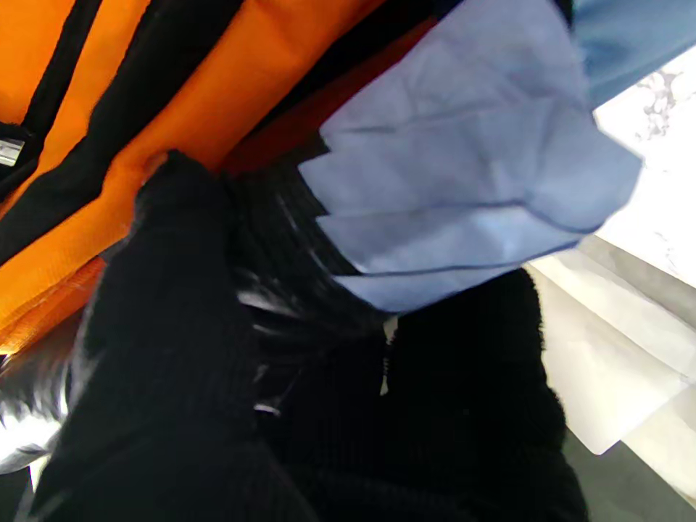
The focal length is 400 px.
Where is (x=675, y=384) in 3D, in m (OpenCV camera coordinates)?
(0.408, 0.154, 0.502)

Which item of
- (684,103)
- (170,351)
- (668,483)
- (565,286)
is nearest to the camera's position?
(170,351)

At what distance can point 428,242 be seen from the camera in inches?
3.41

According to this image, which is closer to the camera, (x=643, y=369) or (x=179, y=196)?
(x=179, y=196)

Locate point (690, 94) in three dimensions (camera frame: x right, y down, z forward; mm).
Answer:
(176, -86, 213)

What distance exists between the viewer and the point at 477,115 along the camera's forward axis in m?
0.081

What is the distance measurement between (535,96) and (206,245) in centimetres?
7.1

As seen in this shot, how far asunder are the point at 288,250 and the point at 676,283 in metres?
0.621

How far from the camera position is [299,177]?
9.7 cm

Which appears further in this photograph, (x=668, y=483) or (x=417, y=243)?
(x=668, y=483)

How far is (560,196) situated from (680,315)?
0.589 m

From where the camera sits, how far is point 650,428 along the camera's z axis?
1.632ft

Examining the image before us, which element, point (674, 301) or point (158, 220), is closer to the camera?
point (158, 220)

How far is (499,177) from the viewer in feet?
0.261

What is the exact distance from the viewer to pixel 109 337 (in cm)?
6.6

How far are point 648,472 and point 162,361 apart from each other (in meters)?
0.631

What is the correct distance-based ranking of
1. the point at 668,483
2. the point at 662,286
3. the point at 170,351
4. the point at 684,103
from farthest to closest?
the point at 662,286, the point at 668,483, the point at 684,103, the point at 170,351

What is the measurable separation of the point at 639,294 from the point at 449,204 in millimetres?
596

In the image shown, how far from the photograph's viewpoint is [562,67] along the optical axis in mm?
77

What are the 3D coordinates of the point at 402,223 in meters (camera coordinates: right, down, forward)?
(0.012, -0.008, 0.088)

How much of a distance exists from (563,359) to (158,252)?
0.619m

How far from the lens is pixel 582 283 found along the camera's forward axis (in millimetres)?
591

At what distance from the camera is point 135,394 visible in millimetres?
61
